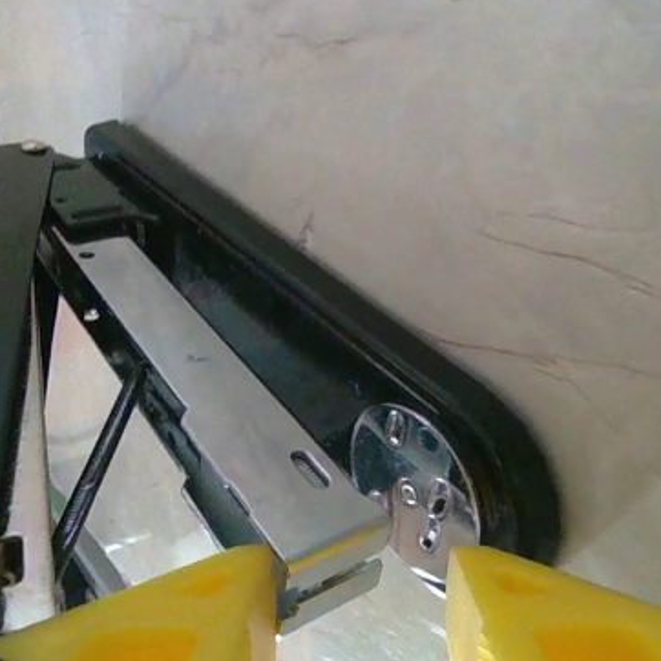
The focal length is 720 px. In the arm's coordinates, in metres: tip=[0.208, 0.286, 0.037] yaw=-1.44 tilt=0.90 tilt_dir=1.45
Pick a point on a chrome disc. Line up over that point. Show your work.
Chrome disc: pixel (413, 495)
Going straight down, the gripper lands at: (458, 534)
Error right in the image ≈ -0.010 m
Error up in the image ≈ 0.002 m
Image right, in the arm's axes = (cos(yaw), sin(yaw)) = (cos(-1.44), sin(-1.44)) = (0.130, -0.991)
Image up, in the arm's axes = (-sin(yaw), cos(yaw)) = (0.991, 0.130)
Move = error right × image right + error up × image up = -0.010 × (0.130, -0.991) + 0.002 × (0.991, 0.130) = (0.001, 0.010) m
Goal = tip + move = (0.208, 0.286) + (0.001, 0.010) = (0.209, 0.296) m
Distance to move = √(0.001² + 0.010²) = 0.010 m
Lined up to begin with (within 0.02 m)? 0.010 < 0.02, so yes
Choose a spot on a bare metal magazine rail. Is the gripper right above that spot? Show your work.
Bare metal magazine rail: pixel (221, 413)
Going straight down, the gripper lands at: (458, 534)
Error right in the image ≈ -0.034 m
Error up in the image ≈ 0.013 m
Image right, in the arm's axes = (cos(yaw), sin(yaw)) = (cos(-1.44), sin(-1.44)) = (0.130, -0.991)
Image up, in the arm's axes = (-sin(yaw), cos(yaw)) = (0.991, 0.130)
Move = error right × image right + error up × image up = -0.034 × (0.130, -0.991) + 0.013 × (0.991, 0.130) = (0.008, 0.035) m
Goal = tip + move = (0.208, 0.286) + (0.008, 0.035) = (0.216, 0.321) m
Distance to move = √(0.008² + 0.035²) = 0.036 m
Lined up (within 0.02 m)? 0.036 ≥ 0.02, so no
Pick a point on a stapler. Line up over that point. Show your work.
Stapler: pixel (322, 304)
Going straight down, the gripper lands at: (458, 534)
Error right in the image ≈ -0.034 m
Error up in the image ≈ 0.028 m
Image right, in the arm's axes = (cos(yaw), sin(yaw)) = (cos(-1.44), sin(-1.44)) = (0.130, -0.991)
Image up, in the arm's axes = (-sin(yaw), cos(yaw)) = (0.991, 0.130)
Move = error right × image right + error up × image up = -0.034 × (0.130, -0.991) + 0.028 × (0.991, 0.130) = (0.023, 0.037) m
Goal = tip + move = (0.208, 0.286) + (0.023, 0.037) = (0.231, 0.323) m
Distance to move = √(0.023² + 0.037²) = 0.044 m
Lined up to begin with (within 0.02 m)? 0.044 ≥ 0.02, so no
